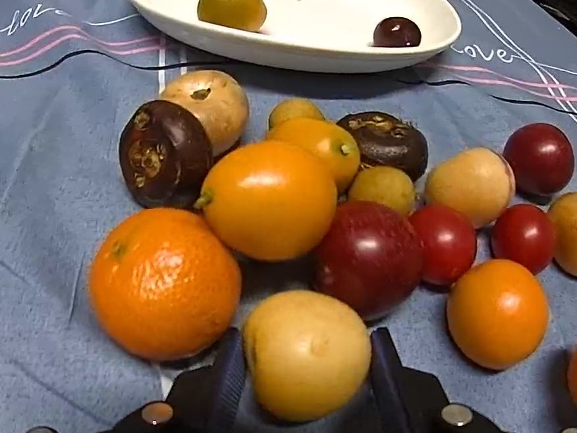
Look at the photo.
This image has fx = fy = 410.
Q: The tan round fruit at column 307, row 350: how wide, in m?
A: approximately 0.034 meters
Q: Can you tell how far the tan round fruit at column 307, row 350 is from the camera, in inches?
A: approximately 3.9 inches
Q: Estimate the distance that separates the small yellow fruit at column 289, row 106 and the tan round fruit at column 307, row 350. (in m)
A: approximately 0.118 meters
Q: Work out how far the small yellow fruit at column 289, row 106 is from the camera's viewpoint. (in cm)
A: approximately 17.9 centimeters
